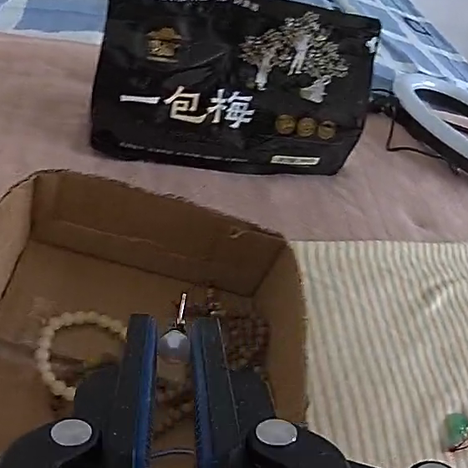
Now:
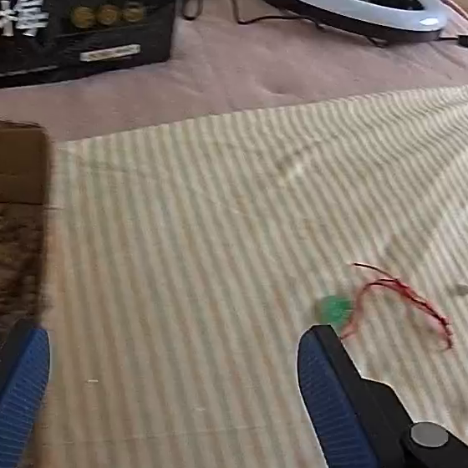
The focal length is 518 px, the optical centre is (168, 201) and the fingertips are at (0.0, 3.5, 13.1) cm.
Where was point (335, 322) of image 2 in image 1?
[459, 435]
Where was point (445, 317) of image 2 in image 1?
out of view
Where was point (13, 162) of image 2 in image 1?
[240, 257]
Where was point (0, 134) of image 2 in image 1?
[244, 234]
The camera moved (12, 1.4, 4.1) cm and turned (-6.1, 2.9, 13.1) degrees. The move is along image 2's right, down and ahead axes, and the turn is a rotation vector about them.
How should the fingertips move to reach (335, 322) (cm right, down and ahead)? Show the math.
Same point in image 1: (459, 435)
Lens distortion: too large to triangulate
Estimated depth ≈ 26.9 cm
Right of the camera ≈ 9.1 cm
Down from the camera ≈ 6.7 cm
Offset = (right, down, depth) − fingertips = (9.1, 6.7, 26.9) − (0.0, 3.5, 13.1) = (9.1, 3.2, 13.8) cm
Between the fingers? no
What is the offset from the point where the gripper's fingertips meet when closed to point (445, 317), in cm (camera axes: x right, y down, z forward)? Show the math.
Same point in image 1: out of view, so can't triangulate
Estimated depth ≈ 26.8 cm
Right of the camera ≈ 16.3 cm
Down from the camera ≈ 6.9 cm
Offset = (right, down, depth) − fingertips = (16.3, 6.9, 26.8) − (0.0, 3.5, 13.1) = (16.3, 3.4, 13.7) cm
Between the fingers? no
